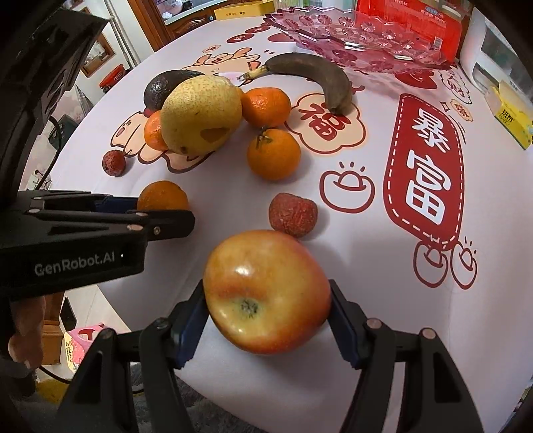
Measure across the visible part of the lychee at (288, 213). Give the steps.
True size ≈ 3.1 cm
Opposite edges: (269, 207), (316, 223)
Apparent size = √((316 − 269)² + (223 − 207)²) = 50 px
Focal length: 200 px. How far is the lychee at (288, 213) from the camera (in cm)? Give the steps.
Depth = focal length × true size / apparent size = 200 × 3.1 / 50 = 12.4 cm
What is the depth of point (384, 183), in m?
0.145
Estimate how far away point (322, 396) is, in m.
0.104
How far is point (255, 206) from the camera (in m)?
0.152
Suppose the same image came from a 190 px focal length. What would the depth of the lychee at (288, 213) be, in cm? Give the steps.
Depth = focal length × true size / apparent size = 190 × 3.1 / 50 = 11.8 cm
